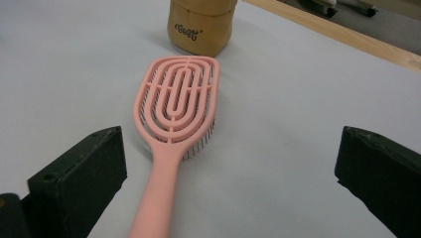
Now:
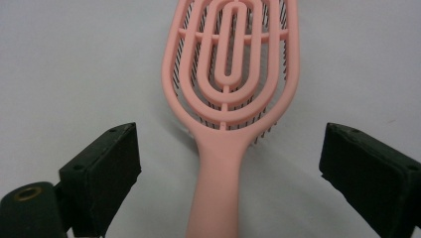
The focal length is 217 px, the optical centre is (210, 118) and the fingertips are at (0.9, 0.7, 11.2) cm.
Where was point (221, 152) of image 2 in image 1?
[166, 156]
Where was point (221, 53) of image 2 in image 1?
[172, 97]
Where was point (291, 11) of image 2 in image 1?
[215, 74]
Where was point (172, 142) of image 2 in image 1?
[138, 156]
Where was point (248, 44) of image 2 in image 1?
[189, 93]
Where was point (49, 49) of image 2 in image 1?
[54, 92]
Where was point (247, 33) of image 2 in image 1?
[189, 86]
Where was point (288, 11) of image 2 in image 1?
[213, 74]
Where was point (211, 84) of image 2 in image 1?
[164, 116]
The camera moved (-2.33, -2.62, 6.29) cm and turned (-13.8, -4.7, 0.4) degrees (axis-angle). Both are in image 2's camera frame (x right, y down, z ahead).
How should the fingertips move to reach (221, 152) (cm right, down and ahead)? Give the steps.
In image 1: (166, 156)
Lens distortion: small
With the camera's turn undone = (166, 156) rotated by (13.8, 4.7, -0.4) degrees = (185, 103)
Parallax in y = 103 - 152 = -49 px
Pixels from centre = 103 - 118 = -15 px
Depth = (focal length * move down - pixels from centre * move ahead) / parallax = (217 * (-2.62) - (-15) * 6.29) / (-49) = (-568.54 - (-94.35)) / (-49) = -474.19 / (-49) = 9.7 cm
Right of the camera = (x - centre x) * depth / focal length = (221 - 210) * 9.7 / 217 = 0.5 cm
Down from the camera = (y - centre y) * depth / focal length = (152 - 118) * 9.7 / 217 = 1.5 cm
From the fingertips = (right, down, depth) - fingertips = (0.5, 1.5, 9.7) - (0.9, 0.7, 11.2) = (-0.4, 0.8, -1.5) cm
Would the fingertips close on that exact spot? yes
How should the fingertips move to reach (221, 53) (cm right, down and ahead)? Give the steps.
In image 1: (172, 97)
Lens distortion: small
With the camera's turn undone = (172, 97) rotated by (13.8, 4.7, -0.4) degrees = (188, 43)
Parallax in x = 188 - 221 = -33 px
Pixels from centre = 188 - 210 = -22 px
Depth = (focal length * move right - pixels from centre * move ahead) / parallax = (217 * (-2.33) - (-22) * 6.29) / (-33) = (-505.61 - (-138.38)) / (-33) = -367.23 / (-33) = 11.1 cm
Right of the camera = (x - centre x) * depth / focal length = (221 - 210) * 11.1 / 217 = 0.6 cm
Down from the camera = (y - centre y) * depth / focal length = (53 - 118) * 11.1 / 217 = -3.3 cm
From the fingertips = (right, down, depth) - fingertips = (0.6, -3.3, 11.1) - (0.9, 0.7, 11.2) = (-0.3, -4.0, -0.1) cm
Would the fingertips close on that exact spot? no
